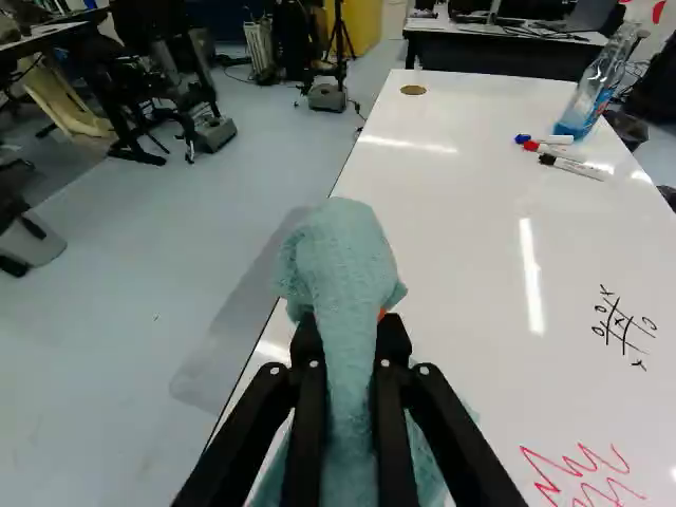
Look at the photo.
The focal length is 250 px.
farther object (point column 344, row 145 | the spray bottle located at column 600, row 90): point column 344, row 145
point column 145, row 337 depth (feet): 3.6
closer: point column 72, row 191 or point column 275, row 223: point column 275, row 223
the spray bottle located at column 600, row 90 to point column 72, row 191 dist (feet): 9.3
